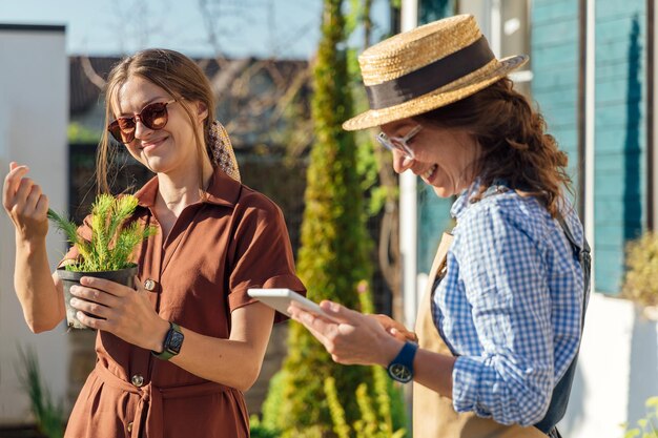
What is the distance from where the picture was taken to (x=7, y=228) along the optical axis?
7703 millimetres

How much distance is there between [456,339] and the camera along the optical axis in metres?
1.73

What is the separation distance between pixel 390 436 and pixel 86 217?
126 inches

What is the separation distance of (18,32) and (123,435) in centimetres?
648

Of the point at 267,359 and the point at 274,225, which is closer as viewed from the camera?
the point at 274,225

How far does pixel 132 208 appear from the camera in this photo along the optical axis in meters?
2.19

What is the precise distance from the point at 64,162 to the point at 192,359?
265 inches

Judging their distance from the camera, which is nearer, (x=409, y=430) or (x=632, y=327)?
(x=632, y=327)

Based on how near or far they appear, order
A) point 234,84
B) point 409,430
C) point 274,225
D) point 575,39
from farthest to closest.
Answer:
point 234,84 → point 409,430 → point 575,39 → point 274,225

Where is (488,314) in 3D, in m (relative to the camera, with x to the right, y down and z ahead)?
(0.26, 0.16, 1.63)

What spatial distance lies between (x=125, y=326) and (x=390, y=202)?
22.8 ft

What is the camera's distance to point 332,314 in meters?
1.66

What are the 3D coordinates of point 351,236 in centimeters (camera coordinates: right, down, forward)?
(15, 12, 673)

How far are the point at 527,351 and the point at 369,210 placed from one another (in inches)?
298

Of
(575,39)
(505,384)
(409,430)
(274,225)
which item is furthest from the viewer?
(409,430)

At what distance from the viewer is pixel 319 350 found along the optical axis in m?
6.45

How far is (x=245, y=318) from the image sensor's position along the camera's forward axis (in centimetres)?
215

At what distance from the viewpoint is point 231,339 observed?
2139mm

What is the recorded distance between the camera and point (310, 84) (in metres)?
10.8

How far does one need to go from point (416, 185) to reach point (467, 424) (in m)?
5.30

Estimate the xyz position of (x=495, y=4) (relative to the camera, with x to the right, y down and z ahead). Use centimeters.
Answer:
(102, -132, 616)

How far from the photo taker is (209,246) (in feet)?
7.29

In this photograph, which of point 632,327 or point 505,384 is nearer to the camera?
point 505,384
